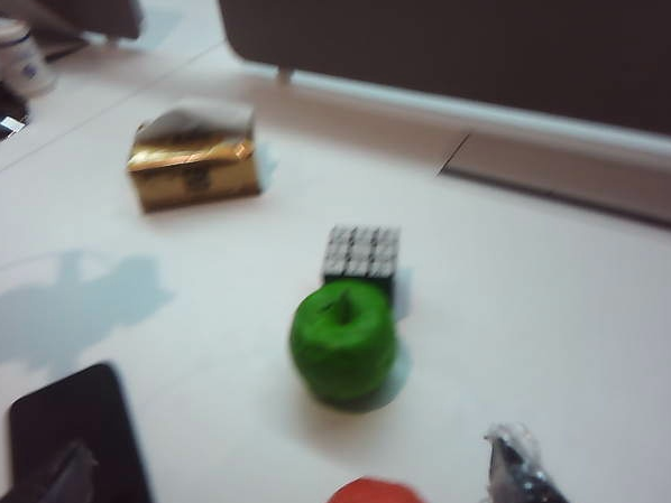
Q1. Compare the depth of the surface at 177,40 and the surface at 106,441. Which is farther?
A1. the surface at 177,40

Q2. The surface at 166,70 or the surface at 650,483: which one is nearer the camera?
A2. the surface at 650,483

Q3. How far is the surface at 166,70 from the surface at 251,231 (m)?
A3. 0.484 m

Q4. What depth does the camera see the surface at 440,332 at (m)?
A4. 0.420 m

